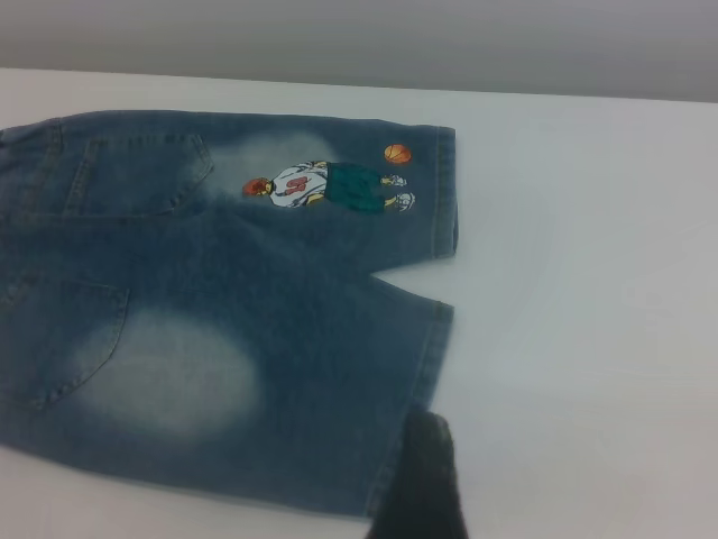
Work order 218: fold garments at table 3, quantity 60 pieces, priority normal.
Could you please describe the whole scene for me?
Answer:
A pair of blue denim shorts or pants lies spread out on a white surface, partly cut off by the left edge of the photo. The right side of the surface is empty, with a grey strip running along the top. A blurry dark shape, probably part of the gripper, reaches in from the bottom.
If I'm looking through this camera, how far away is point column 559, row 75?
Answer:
77.1 centimeters.
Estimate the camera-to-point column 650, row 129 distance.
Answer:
67.0 centimeters.
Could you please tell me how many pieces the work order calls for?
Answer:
The work order calls for 60 pieces.
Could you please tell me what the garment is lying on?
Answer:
The garment is lying on a flat white surface.
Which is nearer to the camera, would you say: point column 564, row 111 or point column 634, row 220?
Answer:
Point column 634, row 220.
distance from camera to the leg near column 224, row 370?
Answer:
51.7 centimeters.
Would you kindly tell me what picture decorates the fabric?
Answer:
It shows a figure in a white top and green shorts, with an orange basketball near the feet.
